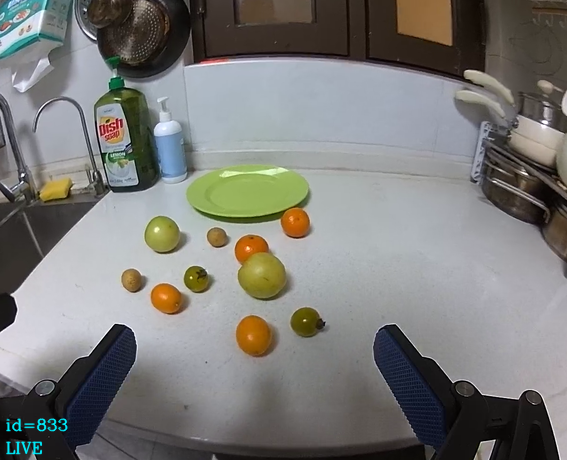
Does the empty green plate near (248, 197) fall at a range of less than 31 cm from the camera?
no
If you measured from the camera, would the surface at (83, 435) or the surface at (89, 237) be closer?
the surface at (83, 435)
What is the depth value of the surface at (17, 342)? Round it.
approximately 21 cm
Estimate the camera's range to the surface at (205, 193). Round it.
approximately 52 cm
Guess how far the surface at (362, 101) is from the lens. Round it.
approximately 58 cm
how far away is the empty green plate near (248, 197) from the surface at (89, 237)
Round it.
approximately 29 cm
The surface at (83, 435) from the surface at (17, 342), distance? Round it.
approximately 31 cm
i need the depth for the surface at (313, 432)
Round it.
approximately 19 cm
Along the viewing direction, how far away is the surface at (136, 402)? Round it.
approximately 19 cm
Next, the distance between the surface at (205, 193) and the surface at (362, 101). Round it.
approximately 39 cm
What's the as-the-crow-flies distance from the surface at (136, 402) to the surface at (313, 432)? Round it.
approximately 15 cm
